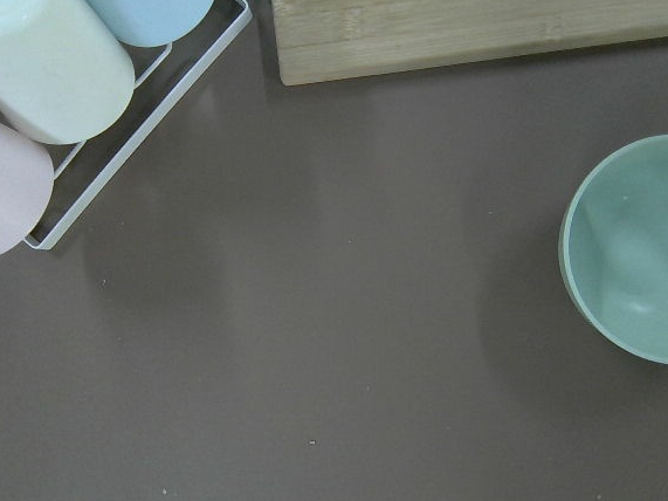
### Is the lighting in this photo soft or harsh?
Soft

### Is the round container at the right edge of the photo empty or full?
It looks empty.

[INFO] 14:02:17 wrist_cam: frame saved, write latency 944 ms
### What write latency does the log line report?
The log line reports a write latency of 944 ms.

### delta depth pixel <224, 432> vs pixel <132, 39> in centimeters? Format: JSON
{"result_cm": 7.2}

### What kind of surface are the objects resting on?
A plain dark grey-brown tabletop

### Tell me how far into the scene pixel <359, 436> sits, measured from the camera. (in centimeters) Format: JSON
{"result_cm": 37.2}

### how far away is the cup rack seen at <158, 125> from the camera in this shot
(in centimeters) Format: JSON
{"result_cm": 39.4}

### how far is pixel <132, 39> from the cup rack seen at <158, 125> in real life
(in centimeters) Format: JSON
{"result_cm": 9.3}

